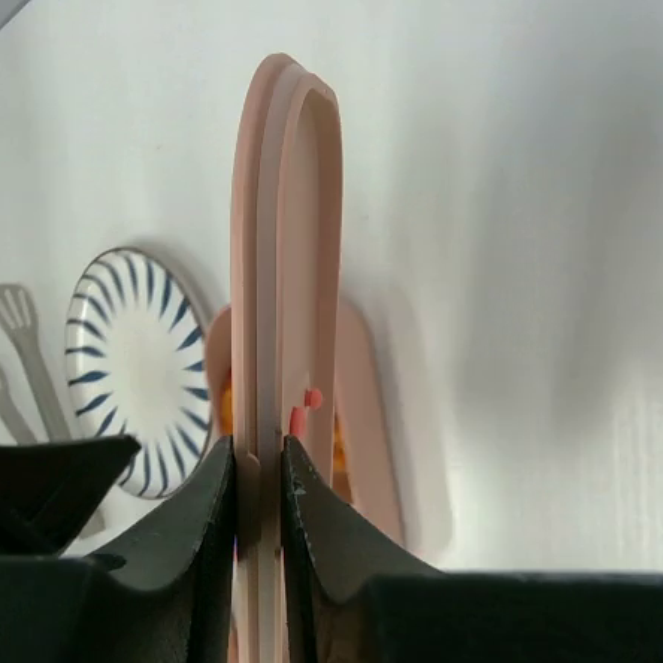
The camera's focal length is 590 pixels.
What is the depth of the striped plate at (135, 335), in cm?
48.1
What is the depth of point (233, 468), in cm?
12.2
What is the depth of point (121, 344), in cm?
49.0
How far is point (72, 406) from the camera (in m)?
0.58
